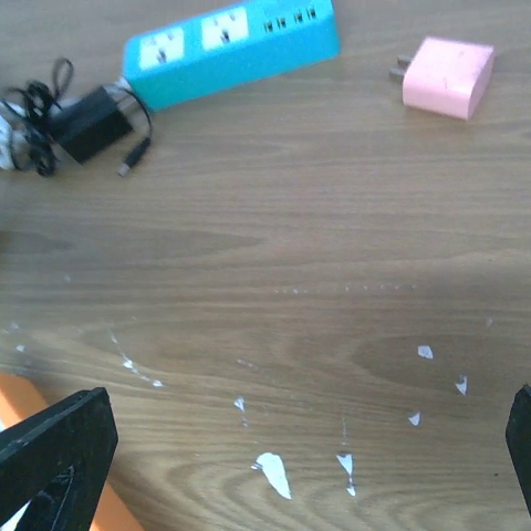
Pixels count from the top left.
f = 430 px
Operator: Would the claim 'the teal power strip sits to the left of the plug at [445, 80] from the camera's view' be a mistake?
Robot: No
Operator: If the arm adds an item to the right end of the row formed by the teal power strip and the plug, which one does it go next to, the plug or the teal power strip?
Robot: The plug
